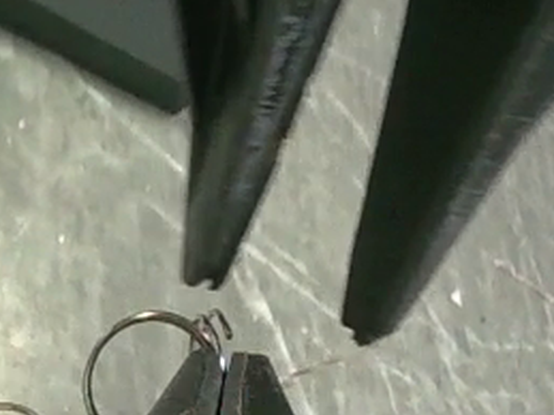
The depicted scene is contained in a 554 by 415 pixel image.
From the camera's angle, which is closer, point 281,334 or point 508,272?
point 281,334

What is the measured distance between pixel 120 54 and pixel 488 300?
321 mm

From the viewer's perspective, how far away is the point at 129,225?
425mm

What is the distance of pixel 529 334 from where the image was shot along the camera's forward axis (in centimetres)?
65.0

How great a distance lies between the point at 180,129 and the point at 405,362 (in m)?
0.190

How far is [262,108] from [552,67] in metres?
0.043

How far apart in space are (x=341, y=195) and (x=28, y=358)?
0.793 ft

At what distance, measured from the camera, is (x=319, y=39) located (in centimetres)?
13.1

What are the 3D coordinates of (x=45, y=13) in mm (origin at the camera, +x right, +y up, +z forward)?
(-101, 84, 409)

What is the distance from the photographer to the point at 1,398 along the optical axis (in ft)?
1.144

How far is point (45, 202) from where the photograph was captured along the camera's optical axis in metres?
0.397

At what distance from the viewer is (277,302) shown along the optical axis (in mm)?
477

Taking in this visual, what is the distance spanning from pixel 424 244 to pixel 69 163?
0.961 ft

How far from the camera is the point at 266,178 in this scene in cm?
13.9

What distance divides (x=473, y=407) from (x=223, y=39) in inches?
18.18

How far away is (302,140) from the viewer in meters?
0.544

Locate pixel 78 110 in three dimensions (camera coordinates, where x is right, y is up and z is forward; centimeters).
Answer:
(-9.2, 4.4, 43.0)

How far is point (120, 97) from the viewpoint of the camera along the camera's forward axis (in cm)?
45.2

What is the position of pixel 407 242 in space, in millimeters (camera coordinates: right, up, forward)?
(21, -6, 148)
